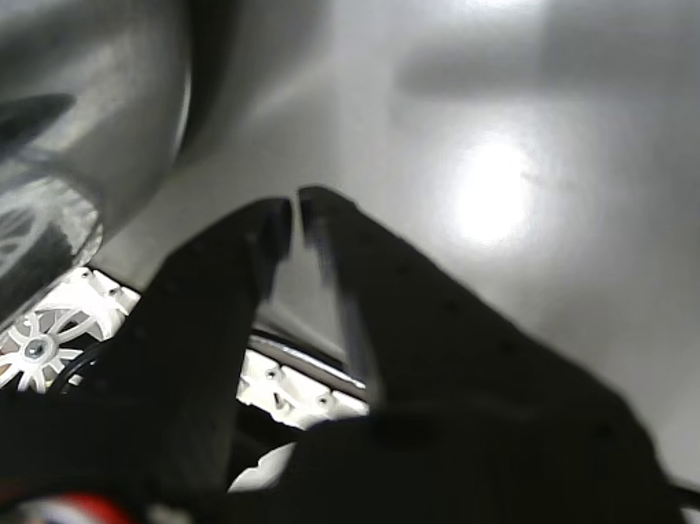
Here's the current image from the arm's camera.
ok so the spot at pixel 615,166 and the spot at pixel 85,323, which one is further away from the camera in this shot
the spot at pixel 85,323
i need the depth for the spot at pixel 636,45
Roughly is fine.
4 inches
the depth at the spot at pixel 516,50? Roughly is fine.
5 inches
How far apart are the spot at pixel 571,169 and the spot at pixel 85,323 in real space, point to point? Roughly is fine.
10 inches
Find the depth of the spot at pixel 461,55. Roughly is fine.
5 inches
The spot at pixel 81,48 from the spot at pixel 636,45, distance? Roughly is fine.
5 inches
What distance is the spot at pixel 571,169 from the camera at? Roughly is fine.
5 inches
